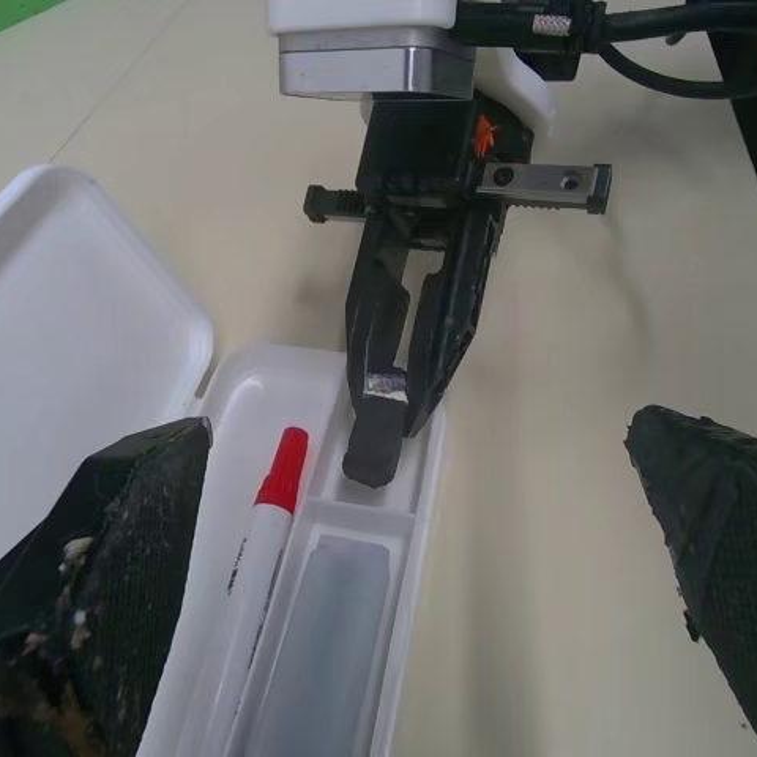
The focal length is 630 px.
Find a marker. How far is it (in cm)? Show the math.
Pixel: (256, 566)
Endpoints: (228, 586), (269, 598)
Span in pixels = sqrt((269 - 228)^2 + (598 - 586)^2) = 43 px
True span: about 1.4 cm
Distance from the camera = focal length * true span / span in pixels = 630 * 1.4 / 43 = 20.5 cm
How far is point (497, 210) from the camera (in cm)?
18.7
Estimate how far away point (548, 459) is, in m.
0.219
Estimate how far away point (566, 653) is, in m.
0.181
